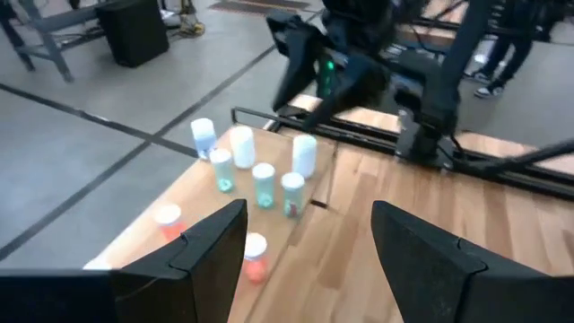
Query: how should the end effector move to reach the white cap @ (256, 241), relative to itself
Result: Roughly 43 millimeters to the left, 115 millimeters down and 148 millimeters forward.
